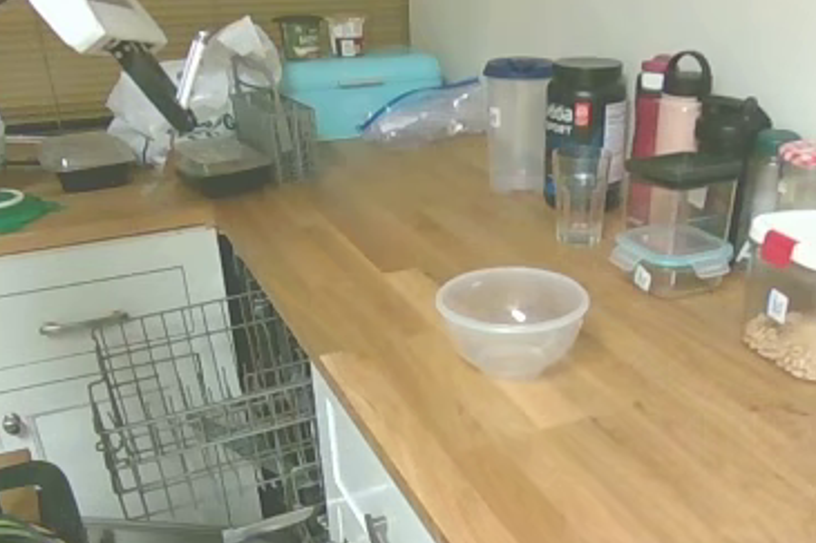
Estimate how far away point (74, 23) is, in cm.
81.7
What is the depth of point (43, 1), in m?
0.814
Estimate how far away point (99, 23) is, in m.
0.830
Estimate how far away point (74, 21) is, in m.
0.816
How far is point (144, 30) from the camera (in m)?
0.936
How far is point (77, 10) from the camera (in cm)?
81.4
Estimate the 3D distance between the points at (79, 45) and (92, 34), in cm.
1.7
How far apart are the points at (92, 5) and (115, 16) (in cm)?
3.8
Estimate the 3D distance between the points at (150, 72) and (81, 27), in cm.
9.6
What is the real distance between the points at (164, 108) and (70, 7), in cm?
13.5
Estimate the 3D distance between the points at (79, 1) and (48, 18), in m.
0.035
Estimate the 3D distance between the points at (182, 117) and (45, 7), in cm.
16.1
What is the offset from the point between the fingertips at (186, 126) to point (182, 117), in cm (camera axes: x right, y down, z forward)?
-0.1, -0.6, -1.2
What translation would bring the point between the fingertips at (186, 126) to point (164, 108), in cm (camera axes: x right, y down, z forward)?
-1.7, -1.4, -1.8
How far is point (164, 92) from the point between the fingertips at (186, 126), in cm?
4.1
